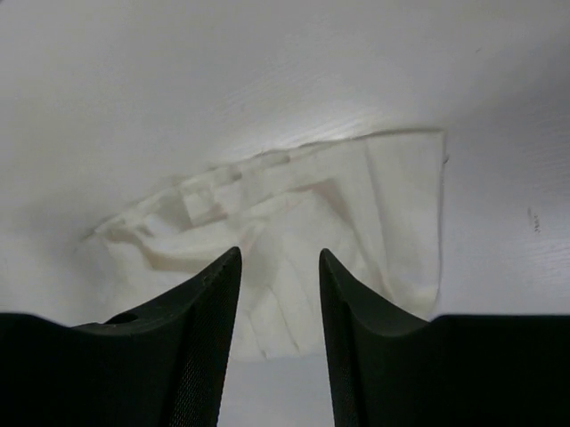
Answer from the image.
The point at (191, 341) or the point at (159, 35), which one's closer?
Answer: point at (191, 341)
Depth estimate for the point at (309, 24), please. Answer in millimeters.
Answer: 275
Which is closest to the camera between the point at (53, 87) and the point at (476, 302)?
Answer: point at (476, 302)
